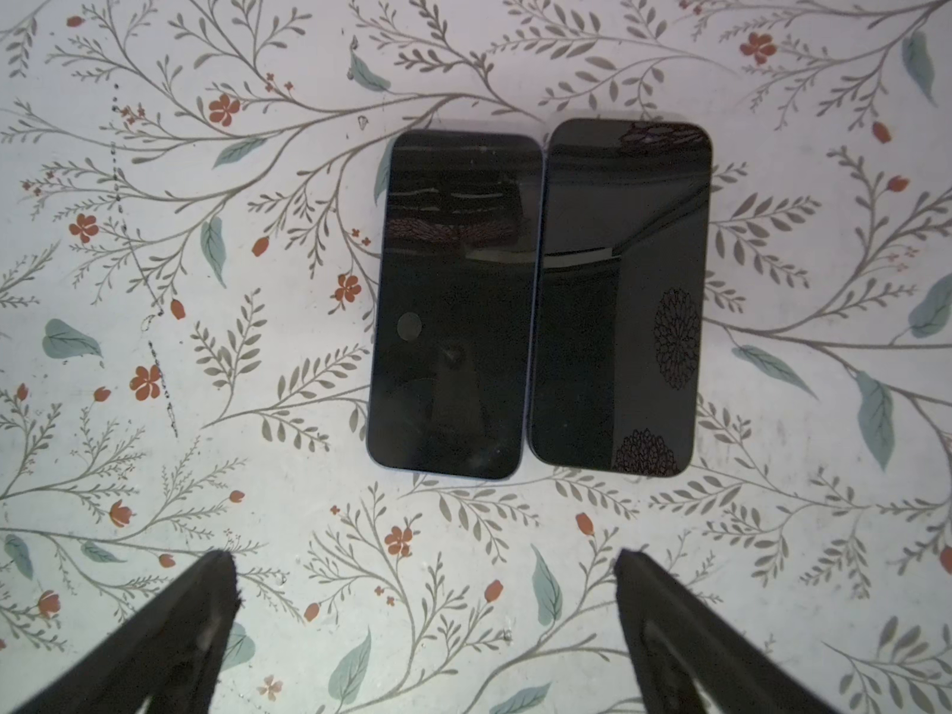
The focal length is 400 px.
Report the distance the black phone at (x=464, y=182) lies ahead of the fingertips along the gripper's heading. (in cm) Number only. Answer: 13.8
gripper axis vs the black phone at (x=464, y=182): inside 5 cm? Answer: No
